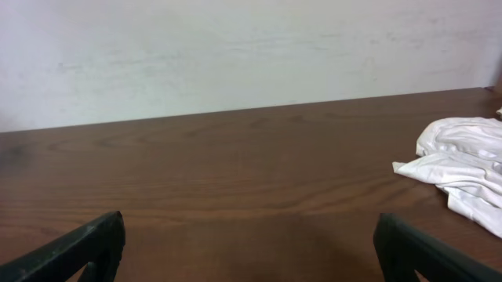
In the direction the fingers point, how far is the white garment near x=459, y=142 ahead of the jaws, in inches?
About 10.5 inches.
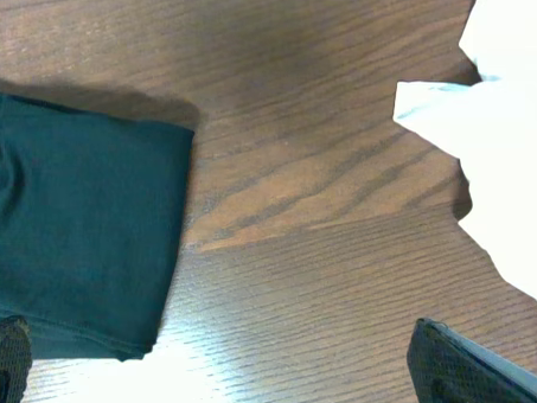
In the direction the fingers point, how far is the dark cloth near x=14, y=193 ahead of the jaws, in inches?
About 6.1 inches.
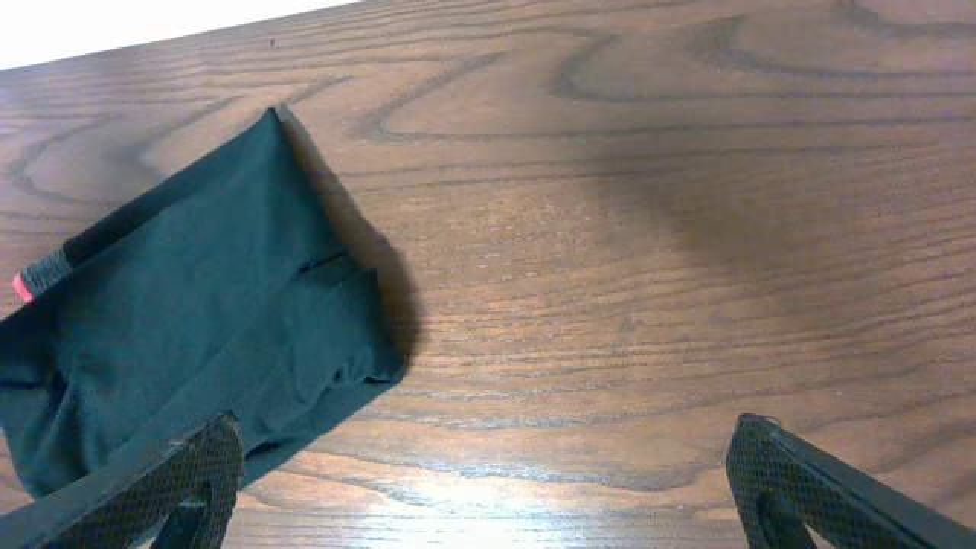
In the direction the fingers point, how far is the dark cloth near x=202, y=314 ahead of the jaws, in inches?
About 8.3 inches.
